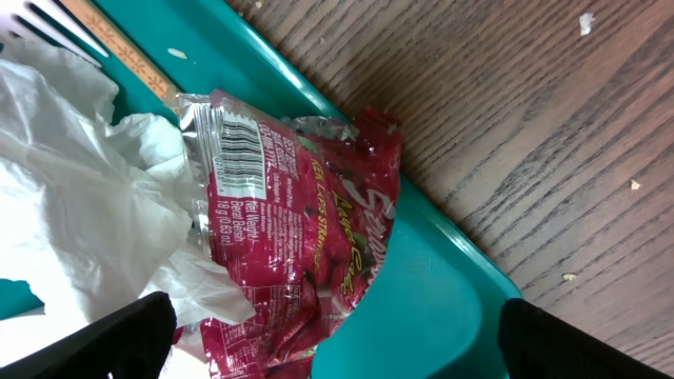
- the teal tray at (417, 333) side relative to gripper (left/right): right
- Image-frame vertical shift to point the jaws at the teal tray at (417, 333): down
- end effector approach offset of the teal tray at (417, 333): 4 cm
